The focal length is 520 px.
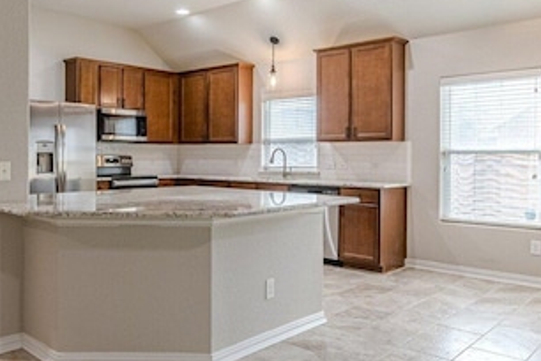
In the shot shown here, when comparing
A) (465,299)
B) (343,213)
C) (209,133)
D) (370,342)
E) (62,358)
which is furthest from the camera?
(209,133)

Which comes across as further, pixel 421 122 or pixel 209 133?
pixel 209 133

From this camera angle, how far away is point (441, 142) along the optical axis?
5.97 meters

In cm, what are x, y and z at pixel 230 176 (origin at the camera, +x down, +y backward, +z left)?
(-7, -762, 62)

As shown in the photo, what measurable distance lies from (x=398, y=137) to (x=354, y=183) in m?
0.69

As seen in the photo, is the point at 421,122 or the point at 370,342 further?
the point at 421,122

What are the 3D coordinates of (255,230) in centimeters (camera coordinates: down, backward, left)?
(31, -332, 11)

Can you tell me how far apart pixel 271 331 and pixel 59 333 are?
4.46 feet

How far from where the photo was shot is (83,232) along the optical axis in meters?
2.84

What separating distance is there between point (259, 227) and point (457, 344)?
1538 millimetres

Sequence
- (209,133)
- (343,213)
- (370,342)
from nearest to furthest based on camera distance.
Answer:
(370,342)
(343,213)
(209,133)

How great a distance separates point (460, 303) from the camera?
15.6ft

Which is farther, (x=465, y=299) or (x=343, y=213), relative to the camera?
(x=343, y=213)

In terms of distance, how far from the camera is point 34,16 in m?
5.98

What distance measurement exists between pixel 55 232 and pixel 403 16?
4317 mm

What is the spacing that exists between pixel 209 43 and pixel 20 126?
173 inches

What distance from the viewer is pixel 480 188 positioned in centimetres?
583

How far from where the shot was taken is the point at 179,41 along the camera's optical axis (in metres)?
7.20

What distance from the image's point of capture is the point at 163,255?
117 inches

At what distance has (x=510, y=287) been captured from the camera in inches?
212

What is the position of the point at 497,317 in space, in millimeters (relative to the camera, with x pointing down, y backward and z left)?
(1029, -4390, -1672)

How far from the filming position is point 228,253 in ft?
10.3

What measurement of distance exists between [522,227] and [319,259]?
2604mm
